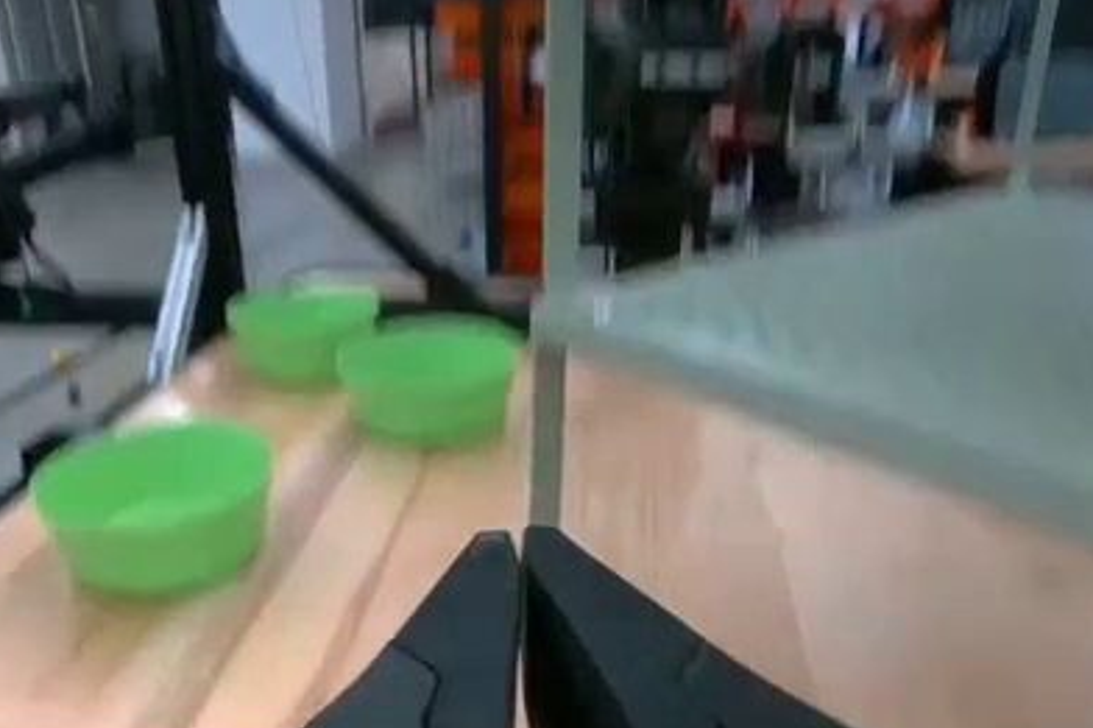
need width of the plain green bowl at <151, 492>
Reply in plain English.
10.1 cm, roughly.

